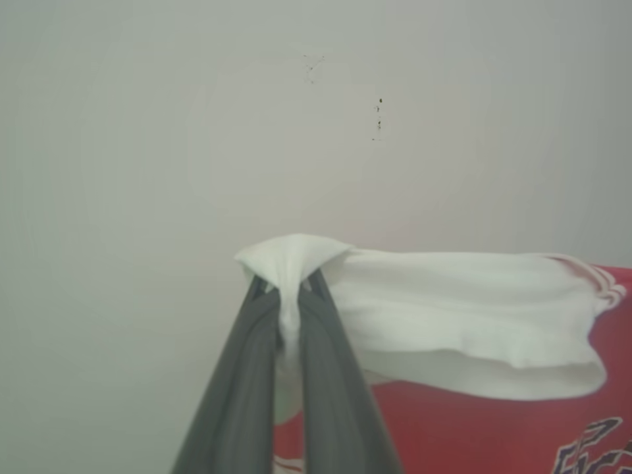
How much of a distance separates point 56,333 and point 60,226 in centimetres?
14.4

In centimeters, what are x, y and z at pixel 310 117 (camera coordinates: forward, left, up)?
(41.0, 0.8, 15.4)

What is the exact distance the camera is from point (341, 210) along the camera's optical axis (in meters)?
0.44

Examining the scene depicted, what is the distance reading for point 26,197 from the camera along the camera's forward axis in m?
0.37

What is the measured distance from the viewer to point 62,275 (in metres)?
0.40

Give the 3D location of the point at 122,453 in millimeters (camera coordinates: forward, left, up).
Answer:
(447, 278, -311)

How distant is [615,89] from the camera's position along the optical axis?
458mm

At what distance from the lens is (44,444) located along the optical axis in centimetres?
43.4

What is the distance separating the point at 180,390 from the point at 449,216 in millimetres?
442

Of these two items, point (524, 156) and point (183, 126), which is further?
point (524, 156)

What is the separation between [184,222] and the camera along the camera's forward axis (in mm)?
406

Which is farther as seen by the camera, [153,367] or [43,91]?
[153,367]

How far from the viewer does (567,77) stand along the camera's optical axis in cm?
44.6

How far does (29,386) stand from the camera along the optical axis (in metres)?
0.42

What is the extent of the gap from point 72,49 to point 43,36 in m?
0.03

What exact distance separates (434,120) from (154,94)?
35.7 centimetres

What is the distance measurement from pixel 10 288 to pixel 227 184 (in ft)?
1.04

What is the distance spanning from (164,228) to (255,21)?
0.914 ft

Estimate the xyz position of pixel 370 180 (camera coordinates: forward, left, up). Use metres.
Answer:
(0.438, -0.073, 0.077)

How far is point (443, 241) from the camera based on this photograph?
0.46 metres
